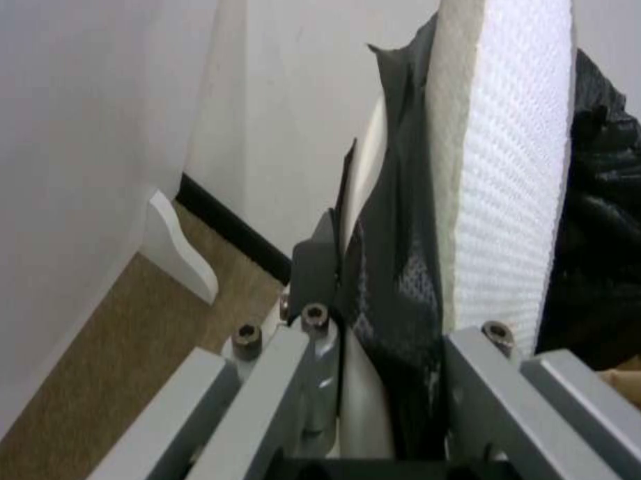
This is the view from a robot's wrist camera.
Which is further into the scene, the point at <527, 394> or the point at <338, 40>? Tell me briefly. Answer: The point at <338, 40>.
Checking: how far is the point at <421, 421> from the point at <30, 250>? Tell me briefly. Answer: Around 31.8 cm.
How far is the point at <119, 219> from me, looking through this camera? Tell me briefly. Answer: Depth: 41.3 cm.
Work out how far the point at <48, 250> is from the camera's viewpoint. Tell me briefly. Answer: About 29.4 cm.
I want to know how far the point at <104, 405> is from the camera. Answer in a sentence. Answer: The point at <104, 405> sits about 44.1 cm away.
